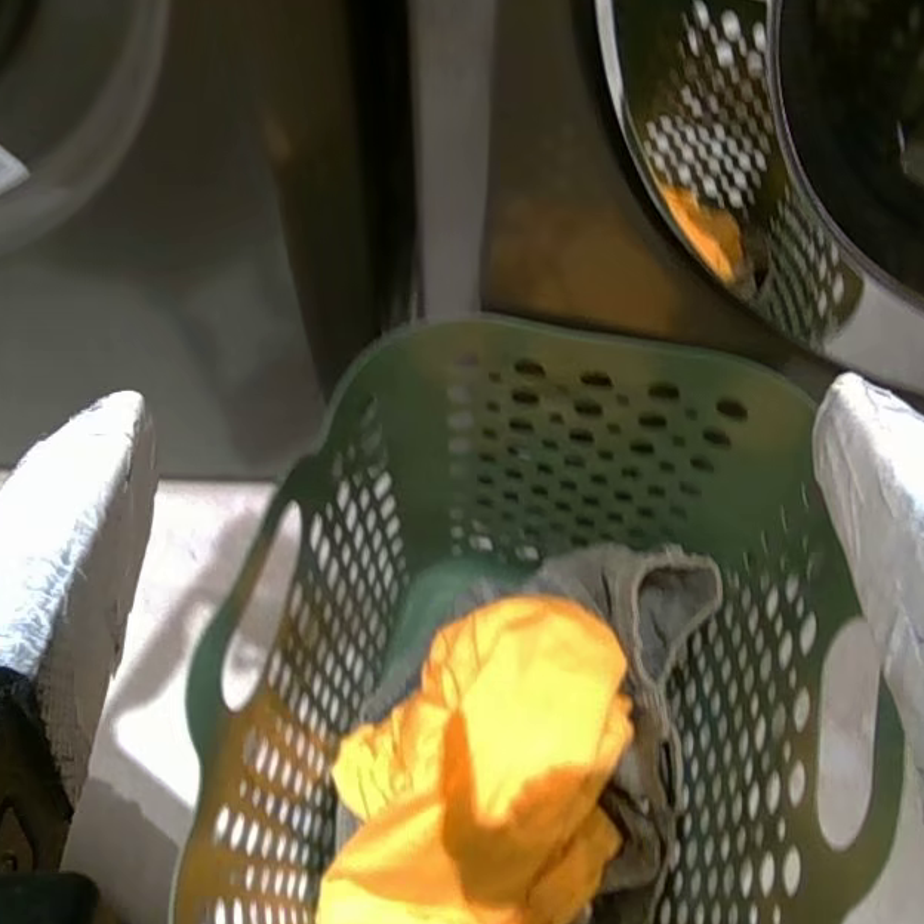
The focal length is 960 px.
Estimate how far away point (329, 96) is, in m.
0.498
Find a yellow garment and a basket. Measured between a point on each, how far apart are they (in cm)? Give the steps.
Yellow garment: pixel (461, 880), depth ~ 61.6 cm
Basket: pixel (527, 443), depth ~ 68.7 cm
Gap in the image plane ~ 28.9 cm
Depth gap = 68.7 - 61.6 = 7.1 cm
Straight-line distance = sqrt(gap in the image plane**2 + depth gap**2) = sqrt(28.9**2 + 7.1**2) = 29.8 cm
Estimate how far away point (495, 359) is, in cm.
61.0
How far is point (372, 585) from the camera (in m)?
0.699
